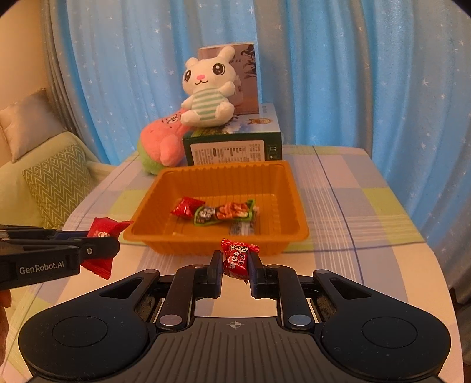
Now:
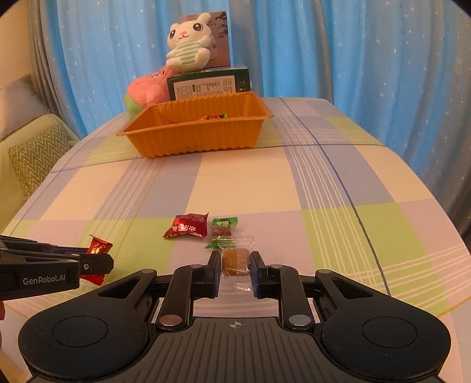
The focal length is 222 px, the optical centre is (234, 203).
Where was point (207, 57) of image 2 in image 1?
[231, 113]
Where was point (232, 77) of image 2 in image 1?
[261, 142]
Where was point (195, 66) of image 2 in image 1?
[216, 122]
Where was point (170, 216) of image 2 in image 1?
hidden
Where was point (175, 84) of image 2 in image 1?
[192, 146]
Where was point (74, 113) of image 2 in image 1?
[92, 133]
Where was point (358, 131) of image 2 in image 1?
[398, 216]
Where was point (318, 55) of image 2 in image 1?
[359, 98]
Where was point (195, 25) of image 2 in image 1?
[215, 66]
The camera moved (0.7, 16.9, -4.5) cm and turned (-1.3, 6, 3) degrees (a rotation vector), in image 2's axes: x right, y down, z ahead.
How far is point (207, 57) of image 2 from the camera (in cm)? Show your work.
In image 1: (231, 113)
Lens distortion: too large to triangulate
Depth ≈ 44.4 cm
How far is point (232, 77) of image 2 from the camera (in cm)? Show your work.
In image 1: (261, 142)
Lens distortion: too large to triangulate
Depth ≈ 46.3 cm
